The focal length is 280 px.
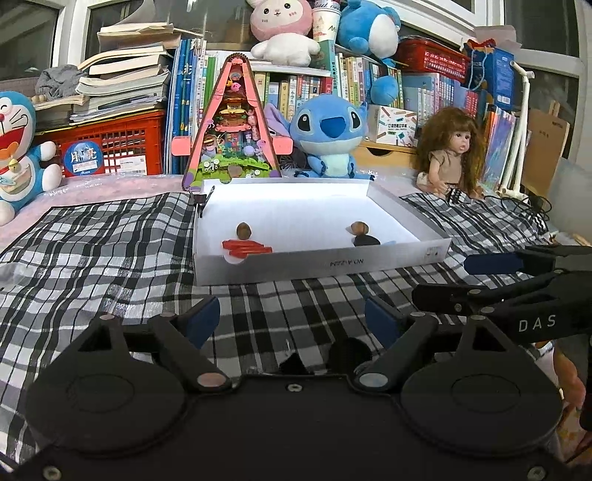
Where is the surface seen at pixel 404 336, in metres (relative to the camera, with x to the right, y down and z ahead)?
(0.036, 0.033, 0.080)

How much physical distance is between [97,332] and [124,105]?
512mm

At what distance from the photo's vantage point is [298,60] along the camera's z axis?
53.7cm

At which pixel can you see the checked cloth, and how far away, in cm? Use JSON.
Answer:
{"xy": [103, 236], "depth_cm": 29.2}

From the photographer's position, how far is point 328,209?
0.426 metres

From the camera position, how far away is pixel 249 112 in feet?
1.469

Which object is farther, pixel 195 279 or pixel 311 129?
pixel 311 129

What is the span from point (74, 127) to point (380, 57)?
0.757 metres

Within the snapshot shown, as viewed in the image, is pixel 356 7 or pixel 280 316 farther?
pixel 356 7

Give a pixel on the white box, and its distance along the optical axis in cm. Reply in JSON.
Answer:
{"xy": [407, 207], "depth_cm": 39.6}

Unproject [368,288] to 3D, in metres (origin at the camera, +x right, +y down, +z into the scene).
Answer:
(0.075, 0.055, 0.267)

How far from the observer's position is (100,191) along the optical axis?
41.0cm

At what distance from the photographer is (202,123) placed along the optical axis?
419mm

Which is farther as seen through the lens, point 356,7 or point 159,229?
point 356,7

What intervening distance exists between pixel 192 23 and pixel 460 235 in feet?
2.962

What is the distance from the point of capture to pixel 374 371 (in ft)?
0.204

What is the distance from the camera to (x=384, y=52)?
59.5 centimetres

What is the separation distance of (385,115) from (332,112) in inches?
8.64

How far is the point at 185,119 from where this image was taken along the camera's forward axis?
19.64 inches
